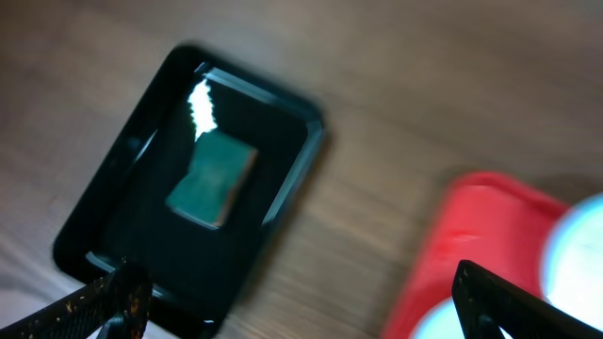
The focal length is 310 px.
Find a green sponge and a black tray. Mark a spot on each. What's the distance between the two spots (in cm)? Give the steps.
Green sponge: pixel (215, 179), depth ≈ 32.1 cm
Black tray: pixel (142, 201), depth ≈ 34.5 cm
Offset in the image plane ≈ 9.3 cm
Depth offset = 34.5 - 32.1 = 2.4 cm
Straight-line distance = sqrt(offset in the image plane^2 + depth offset^2) = sqrt(9.3^2 + 2.4^2) = 9.6 cm
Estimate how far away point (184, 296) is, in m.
0.329
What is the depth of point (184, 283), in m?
0.331
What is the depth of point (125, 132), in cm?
33.5
